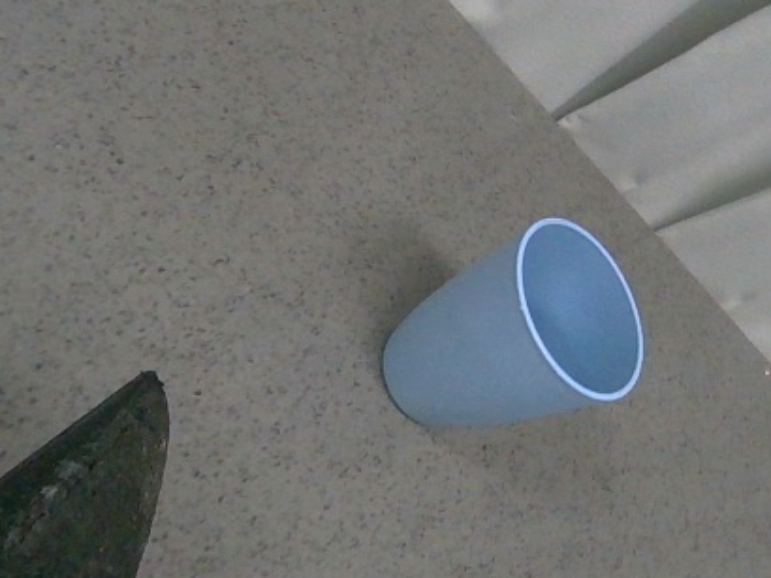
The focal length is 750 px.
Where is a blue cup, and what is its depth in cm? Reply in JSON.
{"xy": [529, 336], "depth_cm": 28.3}
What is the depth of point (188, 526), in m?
0.274
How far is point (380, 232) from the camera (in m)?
0.402
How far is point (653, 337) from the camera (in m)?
0.545
